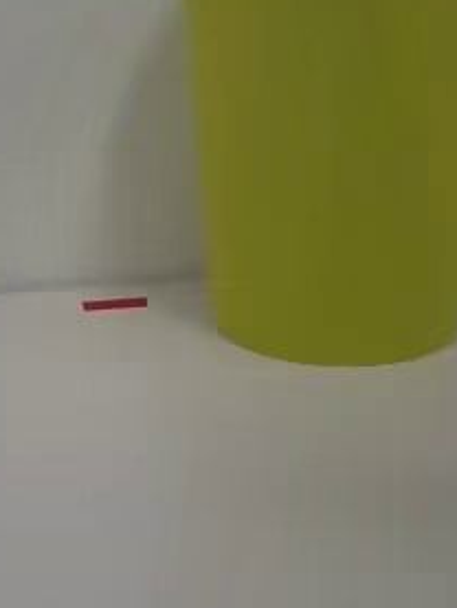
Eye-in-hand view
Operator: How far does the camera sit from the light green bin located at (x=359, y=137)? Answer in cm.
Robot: Roughly 46.9 centimeters.
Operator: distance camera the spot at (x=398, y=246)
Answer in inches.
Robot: The camera is 19.6 inches from the spot at (x=398, y=246).
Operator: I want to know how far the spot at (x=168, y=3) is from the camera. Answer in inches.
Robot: 23.3 inches.
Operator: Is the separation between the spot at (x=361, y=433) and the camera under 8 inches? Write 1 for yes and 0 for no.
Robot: 0
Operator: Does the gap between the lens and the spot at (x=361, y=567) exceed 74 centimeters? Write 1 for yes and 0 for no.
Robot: 0
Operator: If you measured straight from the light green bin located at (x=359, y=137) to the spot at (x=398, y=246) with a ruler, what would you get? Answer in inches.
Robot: Somewhere around 2.6 inches.
